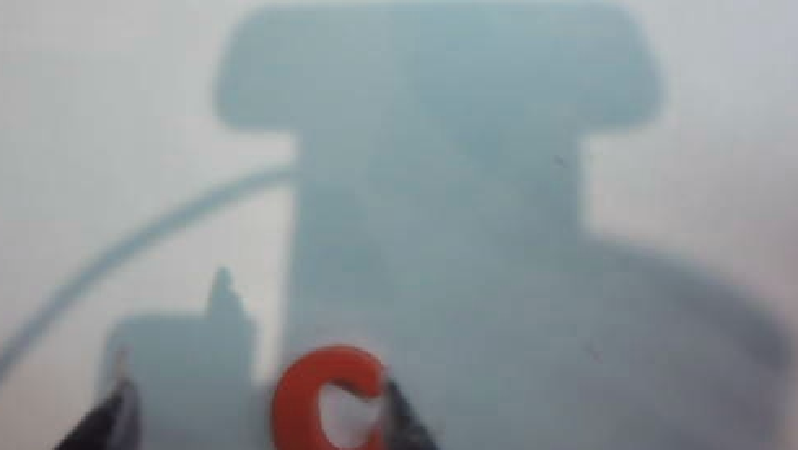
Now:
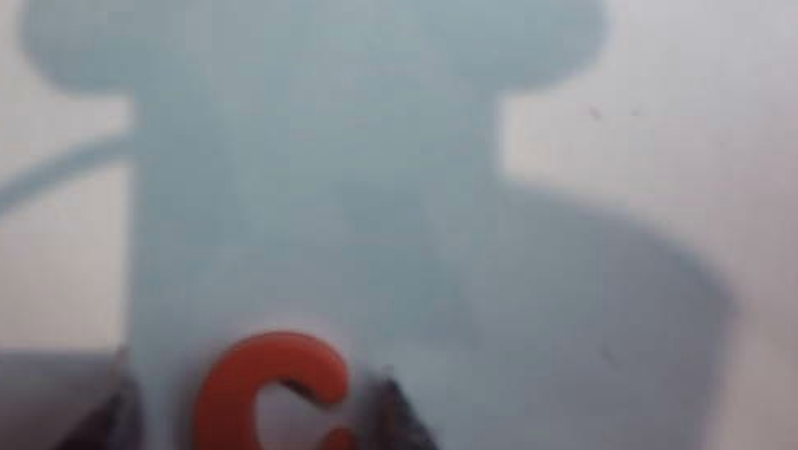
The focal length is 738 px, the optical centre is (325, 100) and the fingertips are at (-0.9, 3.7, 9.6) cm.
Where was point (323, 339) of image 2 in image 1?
[367, 351]
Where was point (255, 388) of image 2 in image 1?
[317, 387]
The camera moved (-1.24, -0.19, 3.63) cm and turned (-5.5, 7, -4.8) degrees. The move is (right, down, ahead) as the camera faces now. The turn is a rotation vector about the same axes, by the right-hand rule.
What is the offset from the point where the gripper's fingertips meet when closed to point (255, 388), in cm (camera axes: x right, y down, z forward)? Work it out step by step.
In image 1: (317, 387)
Lens distortion: small
Without the rotation = (317, 387) rotated by (5.5, -7, 4.8) degrees = (207, 305)
Shift in y = 305 − 388 = -83 px
Pixels from centre = 305 − 100 = 205 px
Depth = (focal length × move down − pixels from centre × move ahead) / shift = (738 × (-0.19) − 205 × 3.63) / (-83) = (-140.22 − 744.15) / (-83) = -884.37 / (-83) = 10.7 cm
Right of the camera = (x − centre x) × depth / focal length = (255 − 325) × 10.7 / 738 = -1.0 cm
Down from the camera = (y − centre y) × depth / focal length = (388 − 100) × 10.7 / 738 = 4.2 cm
From the fingertips = (right, down, depth) − fingertips = (-1.0, 4.2, 10.7) − (-0.9, 3.7, 9.6) = (-0.1, 0.5, 1.1) cm
Between the fingers? maybe
